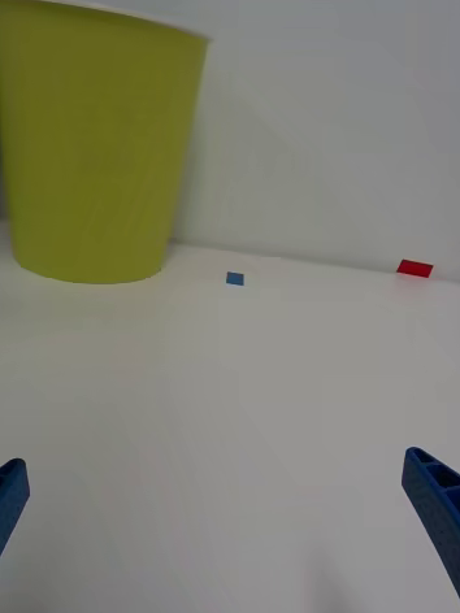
How much more remote from the camera is the spot at (153,434) than the spot at (243,557)?
2.8 in.
Hey, which is nearer the camera, the spot at (39,478) or the spot at (85,320)?
The spot at (39,478).
Say whether the spot at (426,596) sits closer to the lens than the spot at (443,257) does.
Yes.
